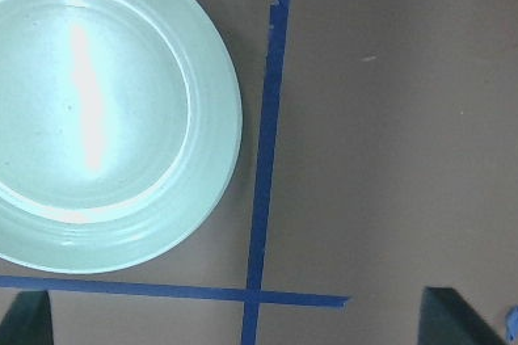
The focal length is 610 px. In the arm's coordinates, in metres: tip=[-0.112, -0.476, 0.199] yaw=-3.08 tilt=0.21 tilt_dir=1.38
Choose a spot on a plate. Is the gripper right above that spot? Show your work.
Plate: pixel (62, 97)
Going straight down, the gripper lands at: (235, 93)
Error right in the picture: about -0.098 m
Error up in the picture: about -0.007 m
Picture right, in the arm's axes = (cos(yaw), sin(yaw)) = (cos(-3.08), sin(-3.08)) = (-0.998, -0.062)
Picture up, in the arm's axes = (-sin(yaw), cos(yaw)) = (0.062, -0.998)
Move = error right * picture right + error up * picture up = -0.098 * (-0.998, -0.062) + (-0.007) * (0.062, -0.998) = (0.097, 0.013) m
New position = tip + move = (-0.112, -0.476) + (0.097, 0.013) = (-0.015, -0.463) m
Length of the move = sqrt(0.097^2 + 0.013^2) = 0.098 m
Lined up (within 0.02 m)? 0.098 >= 0.02, so no
